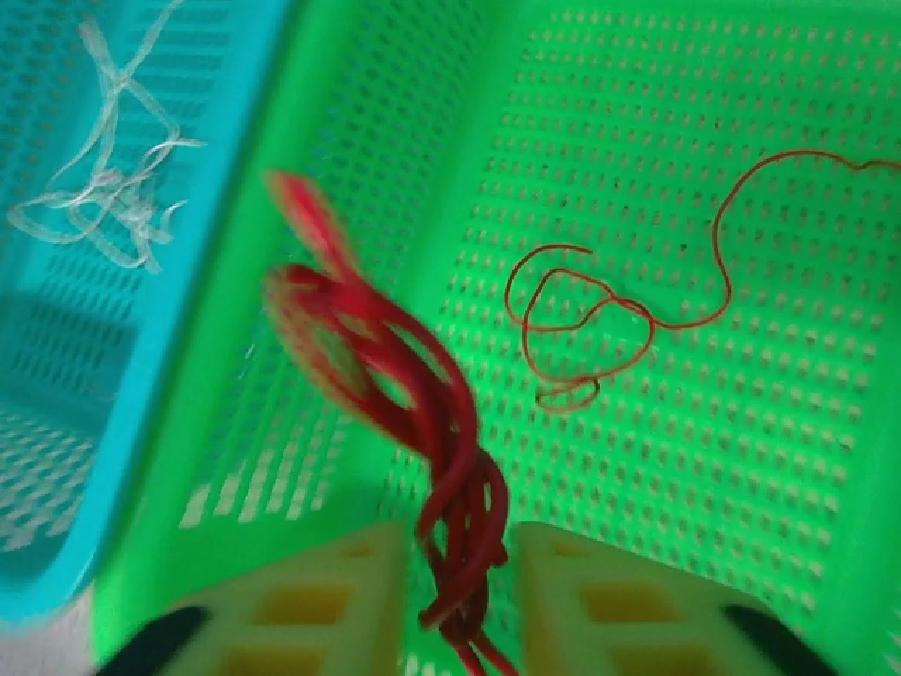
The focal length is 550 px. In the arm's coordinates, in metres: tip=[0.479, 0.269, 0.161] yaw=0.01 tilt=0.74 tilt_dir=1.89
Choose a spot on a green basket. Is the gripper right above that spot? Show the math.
Green basket: at (789, 465)
Where the gripper would land: (465, 546)
Offset right in the picture ≈ 0.088 m
Offset up in the picture ≈ 0.015 m
Picture right, in the arm's axes = (cos(yaw), sin(yaw)) = (cos(0.01), sin(0.01)) = (1.000, 0.010)
Picture up, in the arm's axes = (-sin(yaw), cos(yaw)) = (-0.010, 1.000)
Move = offset right × picture right + offset up × picture up = 0.088 × (1.000, 0.010) + 0.015 × (-0.010, 1.000) = (0.088, 0.016) m
New position = tip + move = (0.479, 0.269) + (0.088, 0.016) = (0.567, 0.285) m
Length of the move = √(0.088² + 0.016²) = 0.089 m
Lined up (within 0.02 m)? 0.089 ≥ 0.02, so no
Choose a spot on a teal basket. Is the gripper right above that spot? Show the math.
Teal basket: at (58, 451)
Where the gripper would land: (465, 546)
Offset right in the picture ≈ -0.219 m
Offset up in the picture ≈ 0.024 m
Picture right, in the arm's axes = (cos(yaw), sin(yaw)) = (cos(0.01), sin(0.01)) = (1.000, 0.010)
Picture up, in the arm's axes = (-sin(yaw), cos(yaw)) = (-0.010, 1.000)
Move = offset right × picture right + offset up × picture up = -0.219 × (1.000, 0.010) + 0.024 × (-0.010, 1.000) = (-0.219, 0.022) m
New position = tip + move = (0.479, 0.269) + (-0.219, 0.022) = (0.260, 0.291) m
Length of the move = √((-0.219)² + 0.022²) = 0.220 m
Lined up (within 0.02 m)? 0.220 ≥ 0.02, so no
